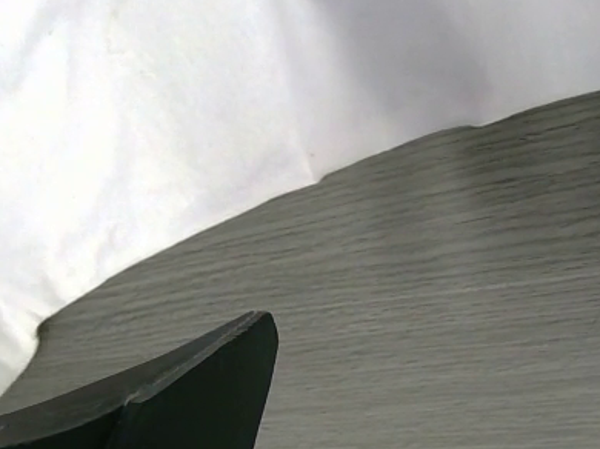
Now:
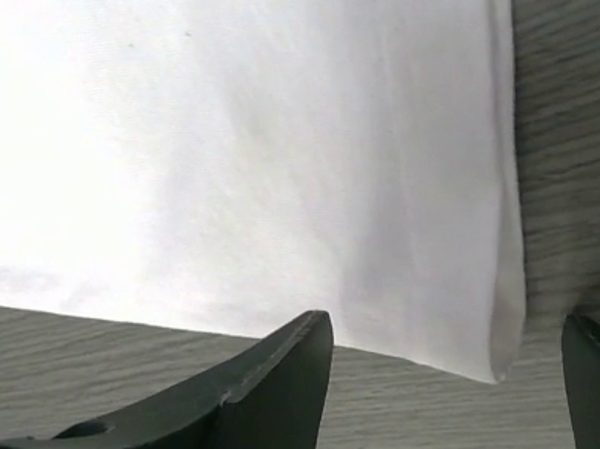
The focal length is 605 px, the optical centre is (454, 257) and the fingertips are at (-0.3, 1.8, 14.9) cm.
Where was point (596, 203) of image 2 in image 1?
[560, 159]
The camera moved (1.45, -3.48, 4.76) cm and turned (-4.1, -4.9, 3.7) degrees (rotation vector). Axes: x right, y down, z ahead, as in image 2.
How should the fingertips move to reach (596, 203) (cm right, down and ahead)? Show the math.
Match in image 1: (560, 159)
Lens distortion: small
Without the rotation = (560, 159) rotated by (4.1, 4.9, -3.7) degrees = (608, 103)
Parallax in y = 103 - 203 = -100 px
Pixels from centre = 103 - 257 = -154 px
Depth = (focal length * move down - pixels from centre * move ahead) / parallax = (605 * (-3.48) - (-154) * 4.76) / (-100) = (-2105.4 - (-733.04)) / (-100) = -1372.36 / (-100) = 13.7 cm
Right of the camera = (x - centre x) * depth / focal length = (596 - 454) * 13.7 / 605 = 3.2 cm
Down from the camera = (y - centre y) * depth / focal length = (203 - 257) * 13.7 / 605 = -1.2 cm
From the fingertips = (right, down, depth) - fingertips = (3.2, -1.2, 13.7) - (-0.3, 1.8, 14.9) = (3.5, -3.0, -1.2) cm
Would the fingertips close on that exact spot? no
